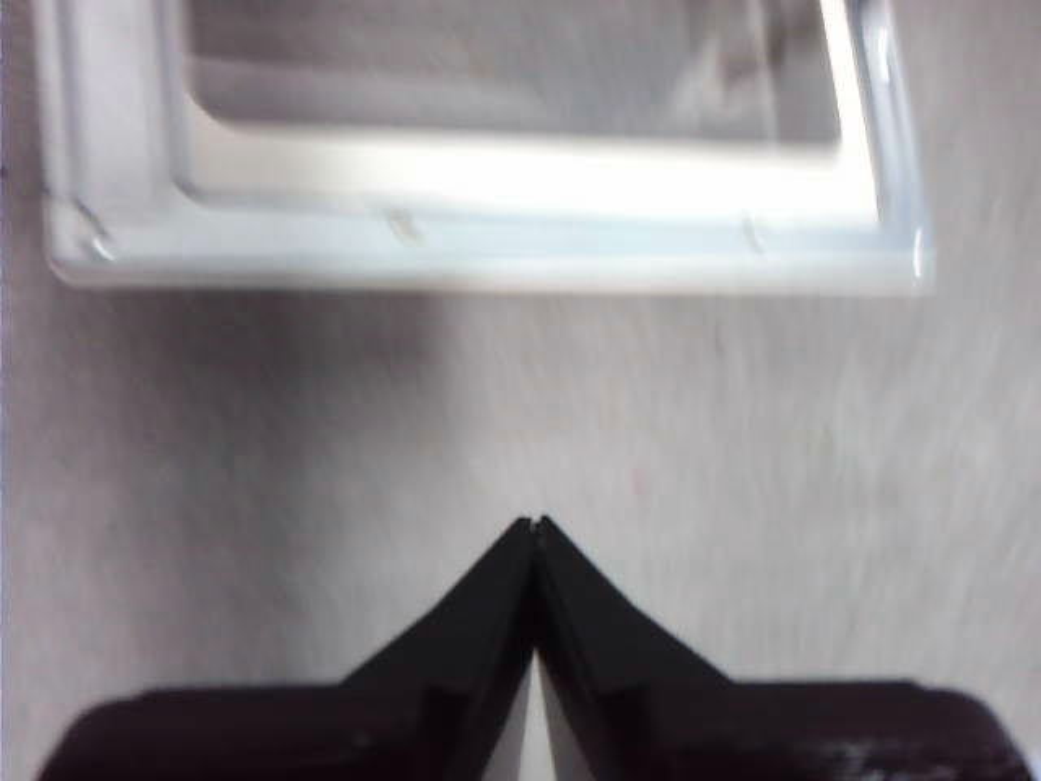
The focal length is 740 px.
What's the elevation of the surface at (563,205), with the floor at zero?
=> 4.3 centimetres
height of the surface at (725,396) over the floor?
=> 0.0 centimetres
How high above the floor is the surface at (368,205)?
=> 4.4 centimetres
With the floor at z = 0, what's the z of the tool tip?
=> 11.7 centimetres
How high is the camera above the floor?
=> 24.2 centimetres
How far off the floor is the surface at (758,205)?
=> 4.2 centimetres
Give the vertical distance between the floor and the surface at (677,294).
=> 0.0 centimetres
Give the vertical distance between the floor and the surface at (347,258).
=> 4.6 centimetres
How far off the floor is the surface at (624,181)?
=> 4.2 centimetres
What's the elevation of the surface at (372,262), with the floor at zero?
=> 4.5 centimetres
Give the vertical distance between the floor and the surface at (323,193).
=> 4.4 centimetres
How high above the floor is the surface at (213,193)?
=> 4.3 centimetres
